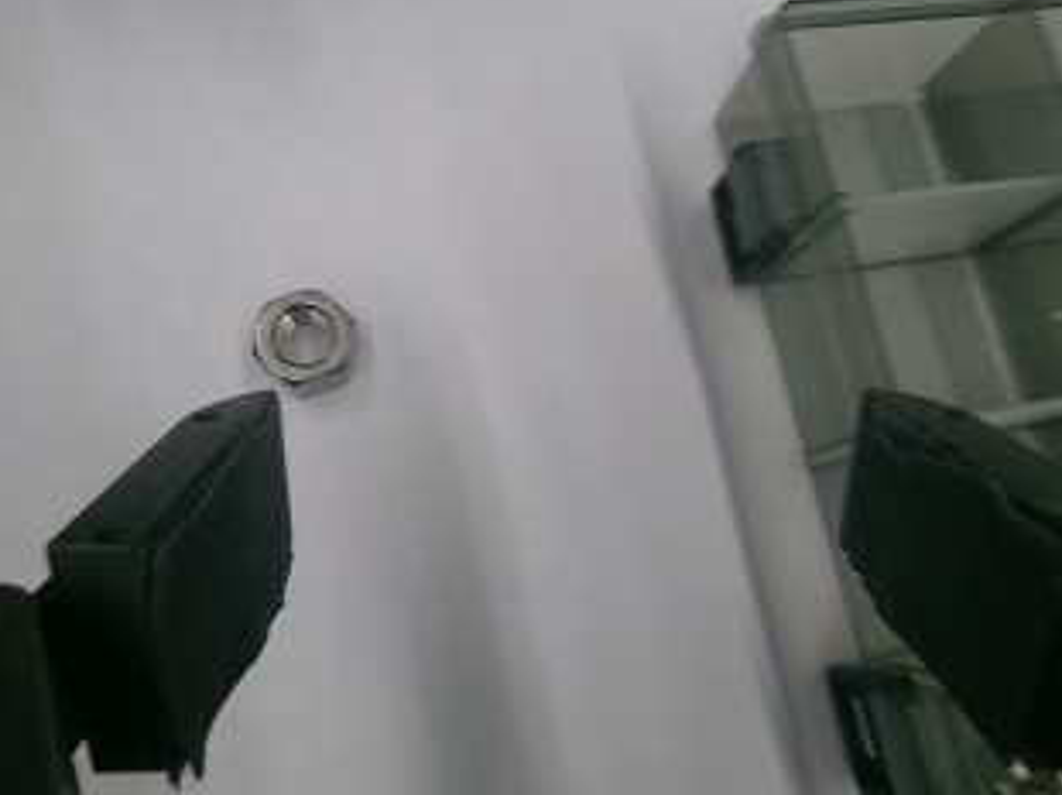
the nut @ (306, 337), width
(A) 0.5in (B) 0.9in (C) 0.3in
(B)
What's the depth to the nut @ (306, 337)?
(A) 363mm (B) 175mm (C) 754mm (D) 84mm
(B)
